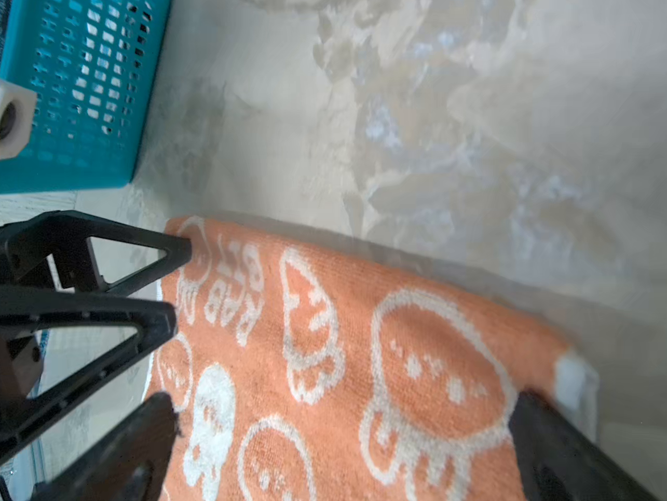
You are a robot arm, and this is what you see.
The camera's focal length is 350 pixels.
Input: How far off is the orange towel at pixel (x=344, y=376) from the hand's fingertips?
Output: Straight-line range from the fingertips to the orange towel at pixel (x=344, y=376): 4.7 cm.
